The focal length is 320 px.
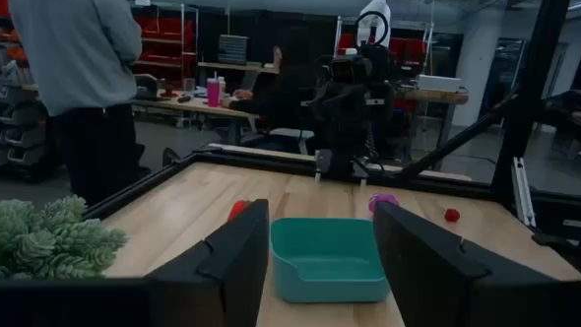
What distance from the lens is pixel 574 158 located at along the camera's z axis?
3871mm

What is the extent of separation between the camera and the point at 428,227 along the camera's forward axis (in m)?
0.082

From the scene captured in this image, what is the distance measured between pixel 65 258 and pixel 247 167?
1.933 ft

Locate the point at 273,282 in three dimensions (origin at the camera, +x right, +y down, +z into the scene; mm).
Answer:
(-21, 146, 392)

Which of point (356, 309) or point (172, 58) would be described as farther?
point (172, 58)

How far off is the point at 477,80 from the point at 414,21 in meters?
1.211

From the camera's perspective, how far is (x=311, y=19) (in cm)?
447.5

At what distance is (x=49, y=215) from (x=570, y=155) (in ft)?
16.945

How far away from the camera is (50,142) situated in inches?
111.87

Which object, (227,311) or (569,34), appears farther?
(569,34)

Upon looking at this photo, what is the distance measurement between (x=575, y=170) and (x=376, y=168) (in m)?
3.977

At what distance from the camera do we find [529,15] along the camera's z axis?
4.195 m

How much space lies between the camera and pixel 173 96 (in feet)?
8.370

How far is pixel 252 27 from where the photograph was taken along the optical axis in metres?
4.556

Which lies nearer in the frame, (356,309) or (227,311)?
(227,311)

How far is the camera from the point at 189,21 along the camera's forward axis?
4365 mm

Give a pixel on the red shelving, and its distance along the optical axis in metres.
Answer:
(172,26), 4.313 metres

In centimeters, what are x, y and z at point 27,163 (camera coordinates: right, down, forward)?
(-220.8, -0.4, 266.1)
